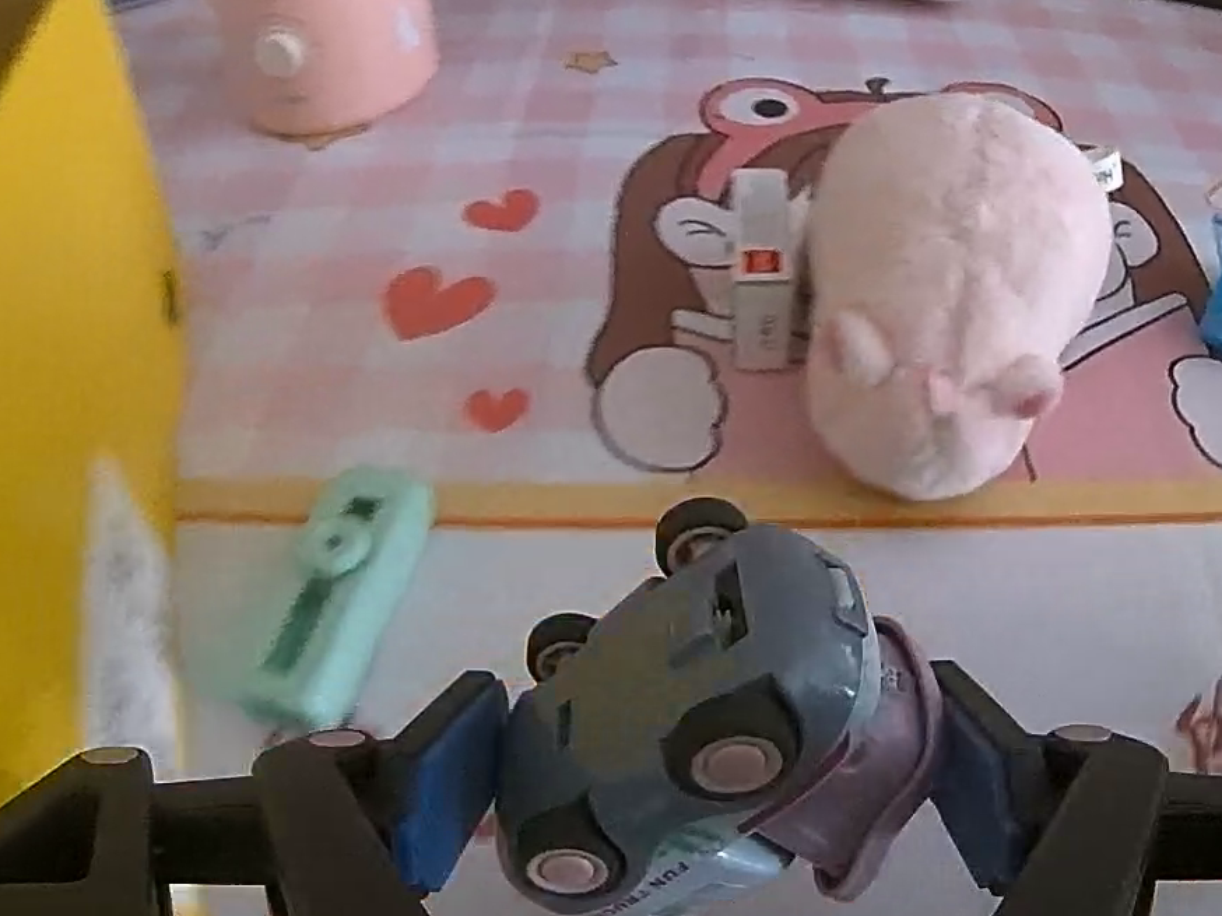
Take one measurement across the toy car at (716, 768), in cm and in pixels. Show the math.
Real size: about 5.1 cm
Edges: (699, 910), (748, 522)
Size in the image = sqrt((748 - 699)^2 + (910 - 522)^2) = 391 px
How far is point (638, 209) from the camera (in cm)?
33.1
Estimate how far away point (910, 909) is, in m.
0.182
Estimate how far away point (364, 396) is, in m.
0.270
